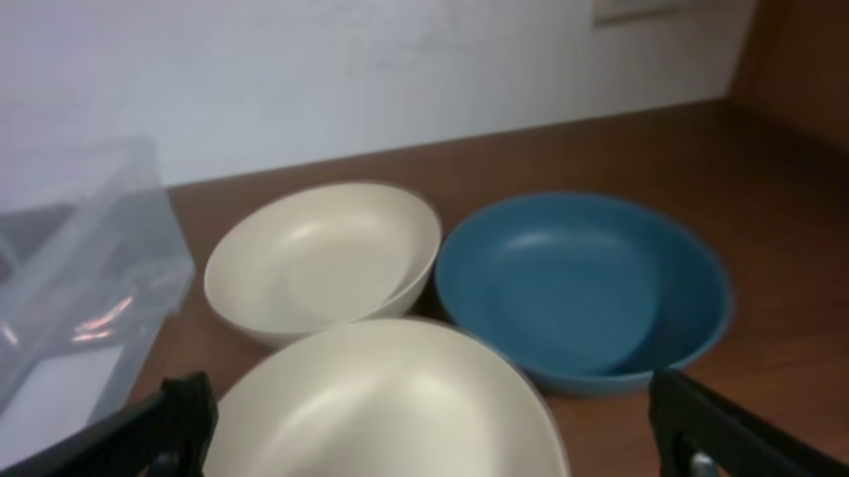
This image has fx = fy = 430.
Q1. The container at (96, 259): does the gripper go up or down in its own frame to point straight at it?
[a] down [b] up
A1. a

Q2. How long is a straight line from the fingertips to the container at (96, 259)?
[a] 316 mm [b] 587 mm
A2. a

